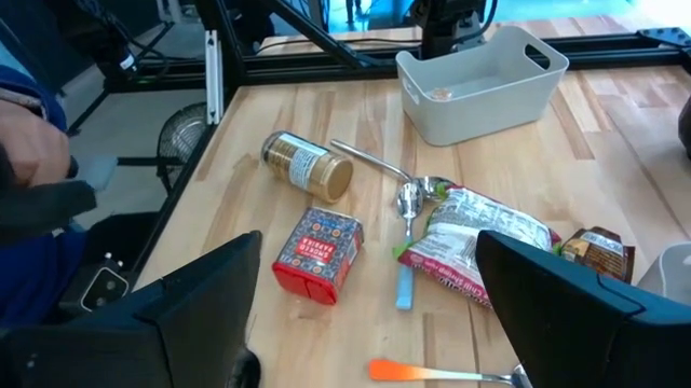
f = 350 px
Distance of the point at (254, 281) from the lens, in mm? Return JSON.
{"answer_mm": 101}

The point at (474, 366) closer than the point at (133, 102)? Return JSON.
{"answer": true}

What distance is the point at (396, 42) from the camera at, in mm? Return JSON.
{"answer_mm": 680}

